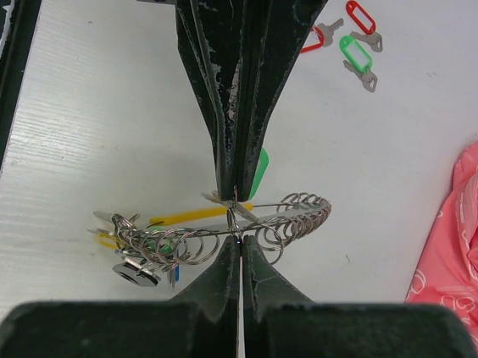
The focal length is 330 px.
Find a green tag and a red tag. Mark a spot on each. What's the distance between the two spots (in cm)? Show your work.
Green tag: at (357, 55), depth ~ 38.2 cm
Red tag: at (358, 14), depth ~ 39.5 cm
Offset across the image ~ 5.6 cm
Depth offset = 39.5 - 38.2 = 1.3 cm
Distance = sqrt(offset across the image**2 + depth offset**2) = sqrt(5.6**2 + 1.3**2) = 5.7 cm
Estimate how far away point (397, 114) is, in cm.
40.5
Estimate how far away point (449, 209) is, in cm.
40.9
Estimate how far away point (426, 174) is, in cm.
41.7
